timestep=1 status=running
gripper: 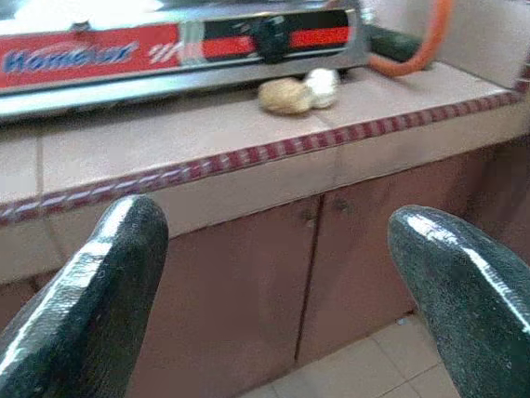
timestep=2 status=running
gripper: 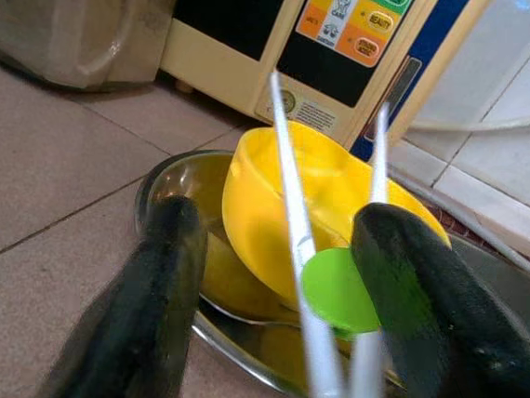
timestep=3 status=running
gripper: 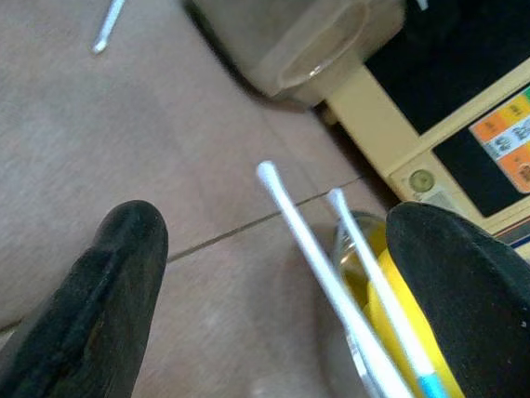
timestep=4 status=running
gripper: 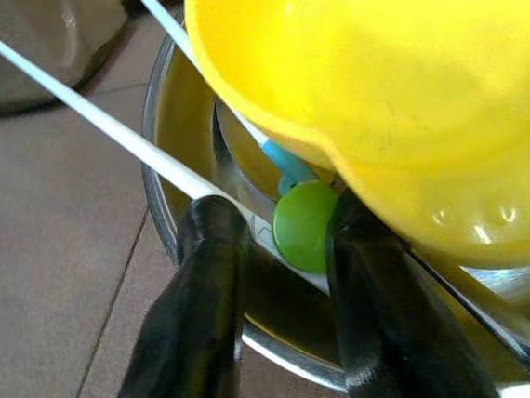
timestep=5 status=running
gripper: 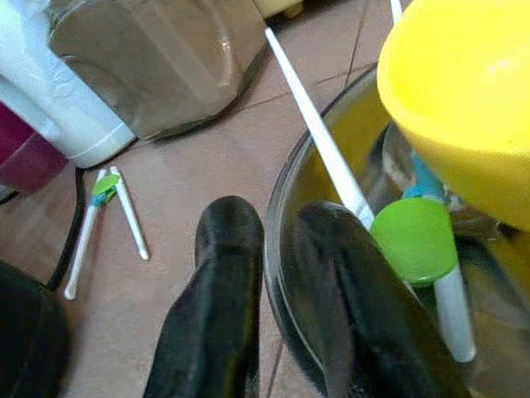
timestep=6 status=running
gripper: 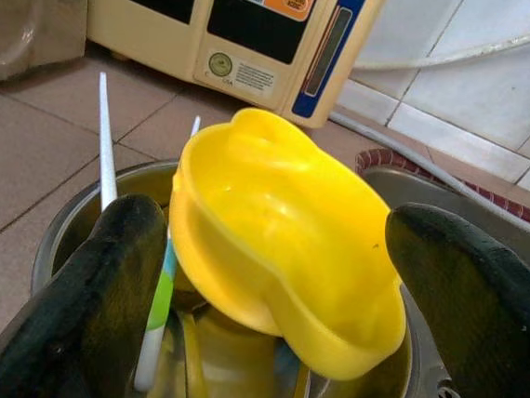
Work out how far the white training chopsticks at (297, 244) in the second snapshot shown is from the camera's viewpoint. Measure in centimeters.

~13.3 cm

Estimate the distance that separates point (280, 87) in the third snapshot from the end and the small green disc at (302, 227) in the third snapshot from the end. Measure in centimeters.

~5.1 cm

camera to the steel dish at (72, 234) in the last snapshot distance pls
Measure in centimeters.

~15.1 cm

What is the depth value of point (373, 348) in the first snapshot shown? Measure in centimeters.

~89.3 cm

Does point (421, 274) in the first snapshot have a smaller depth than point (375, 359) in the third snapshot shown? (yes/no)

yes

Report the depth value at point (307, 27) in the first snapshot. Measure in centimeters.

~45.1 cm

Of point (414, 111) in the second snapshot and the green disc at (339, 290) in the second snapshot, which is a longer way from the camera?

point (414, 111) in the second snapshot

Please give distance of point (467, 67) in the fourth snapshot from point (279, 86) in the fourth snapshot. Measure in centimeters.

~5.9 cm

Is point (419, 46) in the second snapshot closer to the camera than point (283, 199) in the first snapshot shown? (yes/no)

yes

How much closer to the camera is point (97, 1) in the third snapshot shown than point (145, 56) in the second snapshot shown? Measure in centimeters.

9.1 cm

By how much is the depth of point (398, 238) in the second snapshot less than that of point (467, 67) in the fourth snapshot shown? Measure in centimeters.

3.8 cm

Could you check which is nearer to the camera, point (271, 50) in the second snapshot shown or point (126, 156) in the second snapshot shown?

point (126, 156) in the second snapshot shown

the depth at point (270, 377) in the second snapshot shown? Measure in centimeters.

~11.1 cm

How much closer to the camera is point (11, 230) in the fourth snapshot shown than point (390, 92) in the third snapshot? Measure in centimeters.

12.4 cm

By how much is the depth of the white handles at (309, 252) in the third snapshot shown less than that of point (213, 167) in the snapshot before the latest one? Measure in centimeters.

10.3 cm

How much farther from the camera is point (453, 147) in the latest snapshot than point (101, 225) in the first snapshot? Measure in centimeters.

39.8 cm

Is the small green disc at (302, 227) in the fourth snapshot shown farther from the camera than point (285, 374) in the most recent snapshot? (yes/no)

no

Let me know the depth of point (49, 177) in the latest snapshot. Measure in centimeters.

~20.2 cm

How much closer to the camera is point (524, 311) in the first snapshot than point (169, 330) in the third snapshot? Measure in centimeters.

5.7 cm

